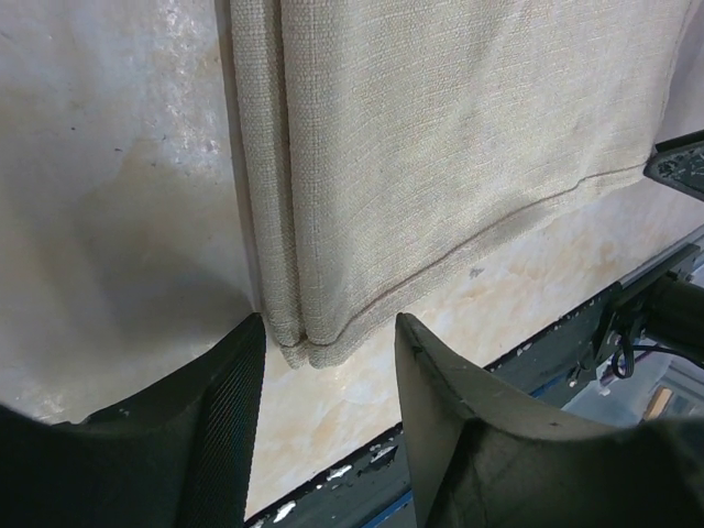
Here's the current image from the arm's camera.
<question>Work out whether pixel (470, 395) or pixel (670, 182) is the more distant one.</question>
<answer>pixel (670, 182)</answer>
<question>Compute the depth of pixel (419, 266) in camera coordinates. Measure in cm.</question>
<answer>19.3</answer>
<question>Estimate how far from the lens pixel (179, 242) is. Measure in cm.</question>
<answer>12.1</answer>
<question>Give the depth of pixel (430, 353) relative to the camera. Measure in cm.</question>
<answer>10.8</answer>
<question>Which one is closer to the lens, pixel (121, 355) or pixel (470, 173), in this image?</question>
<answer>pixel (121, 355)</answer>
